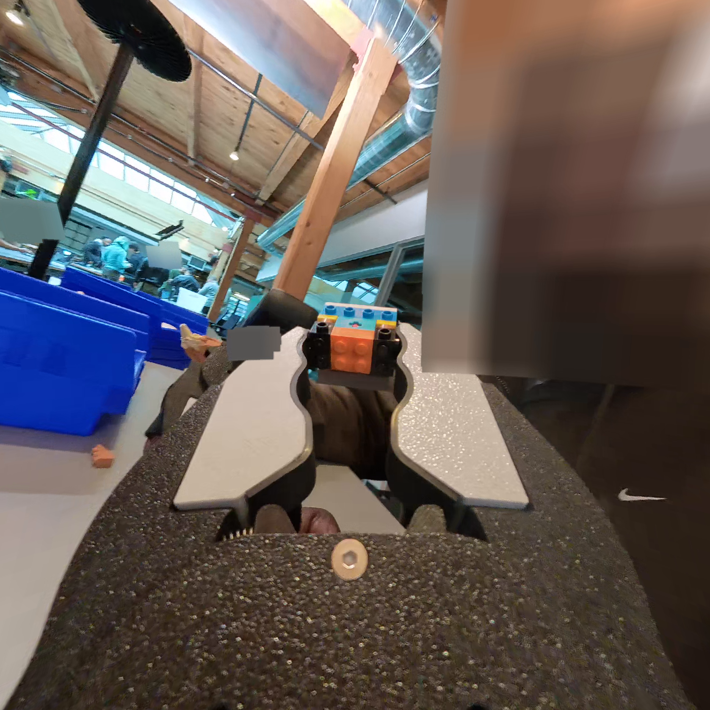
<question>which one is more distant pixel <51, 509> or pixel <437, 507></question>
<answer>Pixel <51, 509></answer>
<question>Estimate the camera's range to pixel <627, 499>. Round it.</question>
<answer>Approximately 22 cm</answer>
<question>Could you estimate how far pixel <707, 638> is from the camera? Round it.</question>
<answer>Approximately 17 cm</answer>
